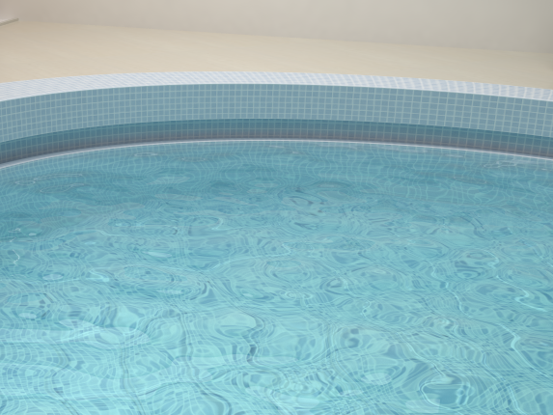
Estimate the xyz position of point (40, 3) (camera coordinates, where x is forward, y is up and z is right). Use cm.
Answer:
(736, 175, -203)

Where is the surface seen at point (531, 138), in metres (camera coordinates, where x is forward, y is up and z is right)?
(4.95, 0.39, 1.46)

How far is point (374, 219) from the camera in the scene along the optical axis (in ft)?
12.3

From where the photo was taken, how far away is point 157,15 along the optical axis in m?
7.30

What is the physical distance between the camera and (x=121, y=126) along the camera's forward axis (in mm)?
4722

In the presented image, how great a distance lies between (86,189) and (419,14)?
4.03 metres

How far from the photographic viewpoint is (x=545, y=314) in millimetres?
2924

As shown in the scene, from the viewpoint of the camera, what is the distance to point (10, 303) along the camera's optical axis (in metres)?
2.78

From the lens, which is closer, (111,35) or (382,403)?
(382,403)

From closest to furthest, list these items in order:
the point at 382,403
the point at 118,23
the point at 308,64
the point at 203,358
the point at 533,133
the point at 382,403 → the point at 203,358 → the point at 533,133 → the point at 308,64 → the point at 118,23

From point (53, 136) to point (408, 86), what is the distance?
2009 mm

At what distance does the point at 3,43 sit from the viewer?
619 centimetres

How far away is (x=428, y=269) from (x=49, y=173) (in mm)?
1950

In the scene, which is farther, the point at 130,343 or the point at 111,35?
the point at 111,35

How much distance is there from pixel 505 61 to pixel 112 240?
4182mm

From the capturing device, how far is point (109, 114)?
4.56 meters

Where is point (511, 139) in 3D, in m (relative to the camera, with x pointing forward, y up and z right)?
(4.98, 0.39, 1.35)

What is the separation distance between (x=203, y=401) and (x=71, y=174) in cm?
215

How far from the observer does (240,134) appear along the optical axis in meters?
5.00

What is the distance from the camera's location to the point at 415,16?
23.3ft

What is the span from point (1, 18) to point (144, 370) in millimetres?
5799

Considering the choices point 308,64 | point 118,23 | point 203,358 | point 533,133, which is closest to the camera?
point 203,358
